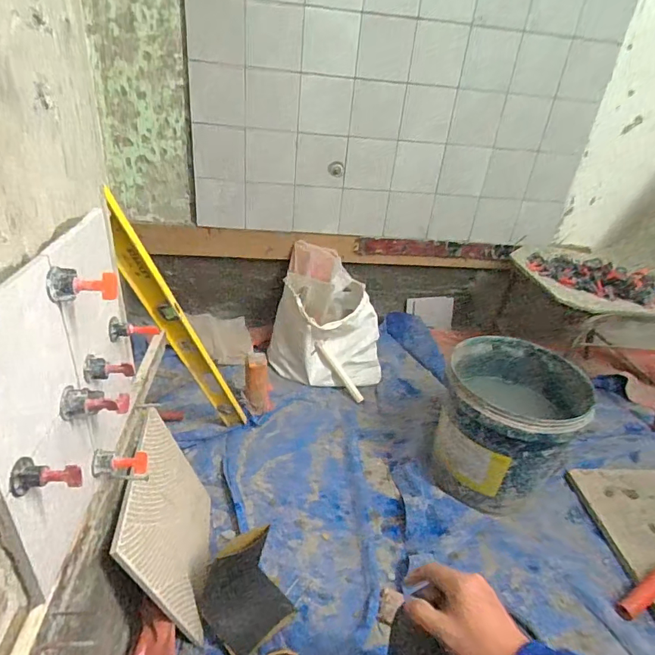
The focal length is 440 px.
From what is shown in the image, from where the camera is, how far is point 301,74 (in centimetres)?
123.1

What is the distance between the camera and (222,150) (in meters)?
1.328

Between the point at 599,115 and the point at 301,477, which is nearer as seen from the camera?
the point at 301,477

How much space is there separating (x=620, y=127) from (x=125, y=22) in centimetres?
149.8

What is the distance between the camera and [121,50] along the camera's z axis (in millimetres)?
1185

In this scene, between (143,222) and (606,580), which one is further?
(143,222)

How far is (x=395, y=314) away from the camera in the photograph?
1664 mm

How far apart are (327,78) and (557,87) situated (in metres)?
0.688

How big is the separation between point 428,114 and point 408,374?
0.811 meters

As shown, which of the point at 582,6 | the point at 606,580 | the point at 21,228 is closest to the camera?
the point at 21,228

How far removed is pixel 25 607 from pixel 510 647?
18.32 inches

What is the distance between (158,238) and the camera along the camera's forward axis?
4.749ft

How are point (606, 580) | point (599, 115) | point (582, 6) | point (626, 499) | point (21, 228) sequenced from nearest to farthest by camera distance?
point (21, 228) < point (606, 580) < point (626, 499) < point (582, 6) < point (599, 115)

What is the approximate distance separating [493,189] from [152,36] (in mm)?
1096

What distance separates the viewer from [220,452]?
43.81 inches

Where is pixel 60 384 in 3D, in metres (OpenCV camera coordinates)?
(-0.266, 0.057, 0.441)

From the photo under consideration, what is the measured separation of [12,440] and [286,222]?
3.858 ft

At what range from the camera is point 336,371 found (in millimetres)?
1352

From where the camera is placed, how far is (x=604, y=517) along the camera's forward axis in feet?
3.424

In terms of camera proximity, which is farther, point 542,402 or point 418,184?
point 418,184

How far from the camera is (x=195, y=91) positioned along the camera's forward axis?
48.97 inches

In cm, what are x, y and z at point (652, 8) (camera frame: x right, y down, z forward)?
(91.0, -89.3, 123.8)

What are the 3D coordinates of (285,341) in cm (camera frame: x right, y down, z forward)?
(-13.1, 4.4, 138.1)
